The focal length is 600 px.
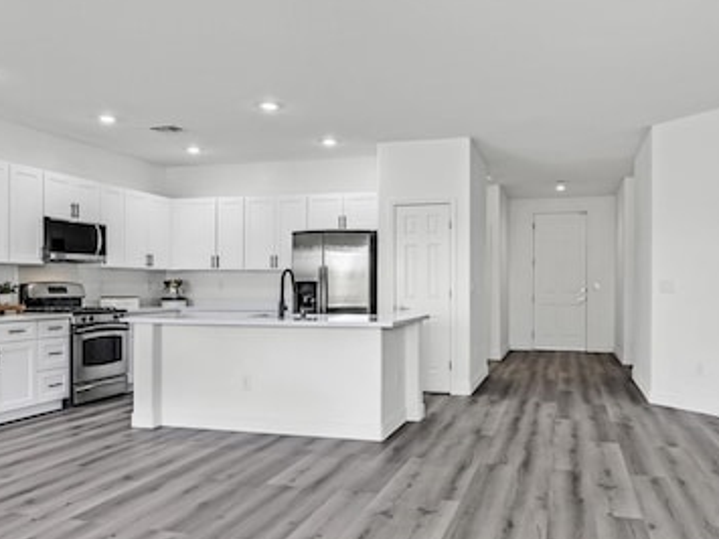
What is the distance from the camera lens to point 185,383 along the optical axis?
4.91 meters

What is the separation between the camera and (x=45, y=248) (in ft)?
19.3

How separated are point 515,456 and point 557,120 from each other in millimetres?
3191

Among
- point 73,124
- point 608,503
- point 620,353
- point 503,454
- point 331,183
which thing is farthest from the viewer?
point 620,353

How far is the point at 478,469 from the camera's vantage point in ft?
12.1

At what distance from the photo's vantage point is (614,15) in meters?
3.32

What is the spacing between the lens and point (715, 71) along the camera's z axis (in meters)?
4.17

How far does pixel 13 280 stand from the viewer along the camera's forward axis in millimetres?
5991

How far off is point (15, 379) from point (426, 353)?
12.5ft

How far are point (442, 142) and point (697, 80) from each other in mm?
2570

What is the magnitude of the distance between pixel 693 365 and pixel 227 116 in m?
4.83

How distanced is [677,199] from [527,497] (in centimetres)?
363

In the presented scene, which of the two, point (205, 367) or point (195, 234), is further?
point (195, 234)

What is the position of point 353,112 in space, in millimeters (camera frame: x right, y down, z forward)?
(-40, -1392, 5404)

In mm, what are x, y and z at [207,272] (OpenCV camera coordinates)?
(-1961, 51, 7950)

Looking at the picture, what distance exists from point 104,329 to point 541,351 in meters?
7.02

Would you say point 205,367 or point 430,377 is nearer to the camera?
point 205,367

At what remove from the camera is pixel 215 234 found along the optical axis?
24.8 ft

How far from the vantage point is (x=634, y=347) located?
7154mm

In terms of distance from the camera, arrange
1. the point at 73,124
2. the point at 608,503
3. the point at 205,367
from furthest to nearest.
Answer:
the point at 73,124 → the point at 205,367 → the point at 608,503

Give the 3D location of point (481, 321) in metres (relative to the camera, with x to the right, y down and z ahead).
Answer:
(1.43, 0.61, 6.89)

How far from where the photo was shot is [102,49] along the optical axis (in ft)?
13.3

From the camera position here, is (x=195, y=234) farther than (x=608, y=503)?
Yes
